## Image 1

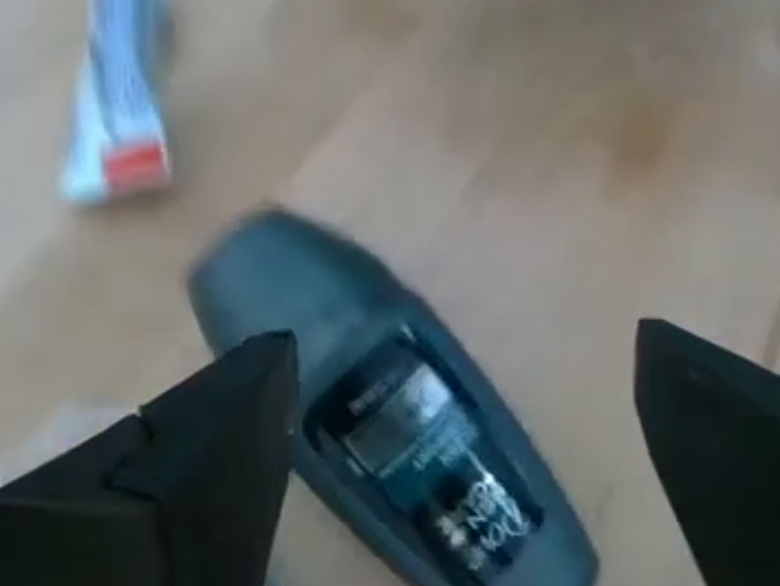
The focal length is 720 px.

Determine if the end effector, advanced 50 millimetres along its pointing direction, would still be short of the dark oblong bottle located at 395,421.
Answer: no
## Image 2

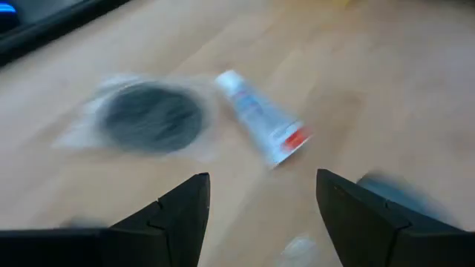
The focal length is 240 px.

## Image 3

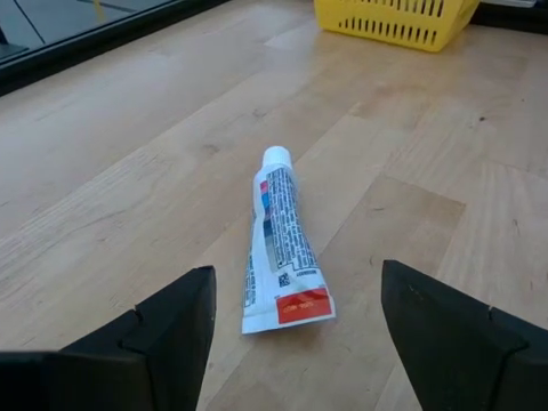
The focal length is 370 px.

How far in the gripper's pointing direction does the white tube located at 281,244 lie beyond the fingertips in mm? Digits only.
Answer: 39
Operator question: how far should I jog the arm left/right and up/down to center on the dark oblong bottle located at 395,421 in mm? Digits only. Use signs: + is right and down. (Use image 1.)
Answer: -10, 29
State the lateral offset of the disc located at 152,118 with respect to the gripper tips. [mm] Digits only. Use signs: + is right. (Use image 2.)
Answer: -90
